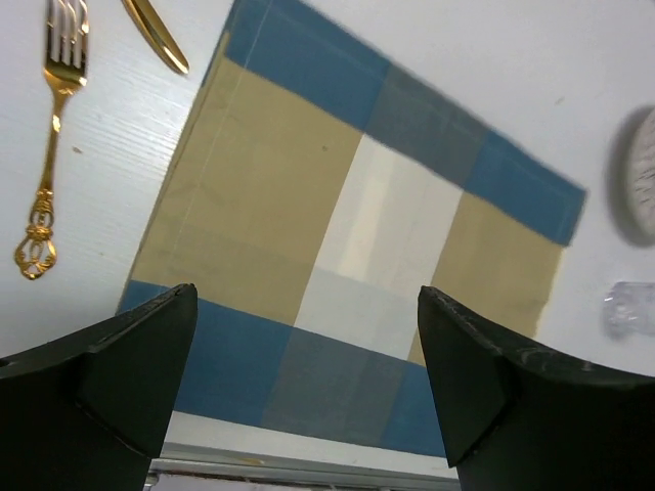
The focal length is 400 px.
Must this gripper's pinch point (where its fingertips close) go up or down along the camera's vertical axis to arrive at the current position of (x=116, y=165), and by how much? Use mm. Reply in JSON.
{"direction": "up", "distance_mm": 82}

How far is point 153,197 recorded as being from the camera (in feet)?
1.056

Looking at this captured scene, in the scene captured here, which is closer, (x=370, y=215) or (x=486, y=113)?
(x=370, y=215)

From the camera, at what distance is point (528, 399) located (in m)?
0.070

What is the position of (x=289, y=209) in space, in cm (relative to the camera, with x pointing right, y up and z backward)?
(-2.8, 3.7, -36.7)

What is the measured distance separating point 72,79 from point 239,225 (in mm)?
164

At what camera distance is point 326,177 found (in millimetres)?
379

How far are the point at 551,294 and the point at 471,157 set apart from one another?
0.724 ft

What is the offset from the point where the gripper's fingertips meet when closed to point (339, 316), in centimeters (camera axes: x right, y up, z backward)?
(2.5, -5.0, -24.9)

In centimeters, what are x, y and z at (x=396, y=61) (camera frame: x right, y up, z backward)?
(7.6, 18.7, -39.7)

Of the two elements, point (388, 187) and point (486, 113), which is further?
point (486, 113)

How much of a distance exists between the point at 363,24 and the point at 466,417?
0.381 meters

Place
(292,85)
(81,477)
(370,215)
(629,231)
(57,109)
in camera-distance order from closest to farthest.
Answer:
(81,477)
(57,109)
(292,85)
(370,215)
(629,231)

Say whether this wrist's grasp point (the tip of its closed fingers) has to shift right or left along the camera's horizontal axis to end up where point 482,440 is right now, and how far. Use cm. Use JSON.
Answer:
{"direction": "right", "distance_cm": 4.2}

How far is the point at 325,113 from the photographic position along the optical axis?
14.69 inches

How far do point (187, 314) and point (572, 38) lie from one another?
0.582m

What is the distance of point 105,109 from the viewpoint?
0.303 metres

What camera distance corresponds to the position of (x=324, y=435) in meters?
0.403

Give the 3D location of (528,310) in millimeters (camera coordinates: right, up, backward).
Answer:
(264, -77, -504)

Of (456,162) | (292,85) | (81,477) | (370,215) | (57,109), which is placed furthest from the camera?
(456,162)

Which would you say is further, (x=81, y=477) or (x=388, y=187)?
(x=388, y=187)

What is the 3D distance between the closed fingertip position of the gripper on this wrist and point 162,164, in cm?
22.8

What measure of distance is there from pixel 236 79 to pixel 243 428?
1.018ft

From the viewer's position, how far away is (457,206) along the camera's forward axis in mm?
444

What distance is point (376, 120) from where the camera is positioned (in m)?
0.394

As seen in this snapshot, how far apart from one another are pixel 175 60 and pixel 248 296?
20.3cm

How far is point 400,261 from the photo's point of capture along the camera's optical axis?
420 mm
